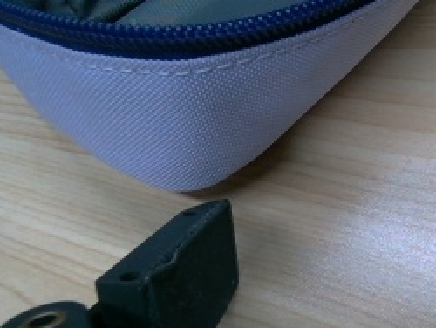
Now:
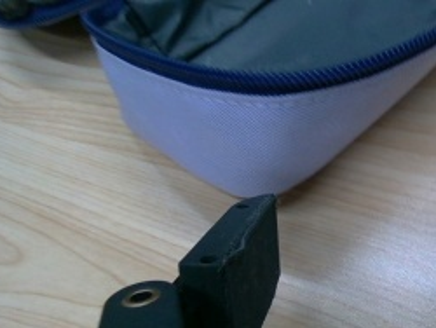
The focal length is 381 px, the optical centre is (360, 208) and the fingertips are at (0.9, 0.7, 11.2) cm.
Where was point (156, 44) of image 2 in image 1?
[69, 4]
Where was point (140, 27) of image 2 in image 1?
out of view
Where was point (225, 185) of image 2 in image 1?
[146, 177]
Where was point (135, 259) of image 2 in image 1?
[44, 270]
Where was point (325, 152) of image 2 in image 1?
[266, 131]
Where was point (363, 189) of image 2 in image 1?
[323, 173]
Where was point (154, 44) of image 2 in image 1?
[67, 4]
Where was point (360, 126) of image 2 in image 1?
[309, 97]
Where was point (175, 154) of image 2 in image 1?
[81, 140]
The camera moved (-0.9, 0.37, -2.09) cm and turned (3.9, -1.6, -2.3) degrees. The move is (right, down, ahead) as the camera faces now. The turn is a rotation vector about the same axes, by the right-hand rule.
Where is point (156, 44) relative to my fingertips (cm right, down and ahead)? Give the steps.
In image 1: (69, 4)
Lens distortion: small
Without the rotation = (69, 4) rotated by (-3.9, 1.6, 2.3) degrees = (102, 29)
Parallax in x = 102 - 156 = -54 px
Pixels from centre = 102 - 360 = -258 px
Depth = (focal length · move right - pixels from centre · move ahead) / parallax = (381 · (-0.9) - (-258) · (-2.09)) / (-54) = (-342.9 - 539.22) / (-54) = -882.12 / (-54) = 16.3 cm
Right of the camera = (x - centre x) · depth / focal length = (156 - 360) · 16.3 / 381 = -8.7 cm
Down from the camera = (y - centre y) · depth / focal length = (44 - 208) · 16.3 / 381 = -7.0 cm
From the fingertips = (right, down, depth) - fingertips = (-8.7, -7.0, 16.3) - (0.9, 0.7, 11.2) = (-9.6, -7.7, 5.1) cm
Is that point where the fingertips would close? no
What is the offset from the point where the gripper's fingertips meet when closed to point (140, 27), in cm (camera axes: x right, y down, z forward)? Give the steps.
In image 1: out of view, so can't triangulate
Depth by eye ≈ 16.6 cm
Right of the camera ≈ -9.7 cm
Down from the camera ≈ -8.0 cm
From the fingertips = (right, down, depth) - fingertips = (-9.7, -8.0, 16.6) - (0.9, 0.7, 11.2) = (-10.6, -8.7, 5.4) cm
Is that point where the fingertips would close? no
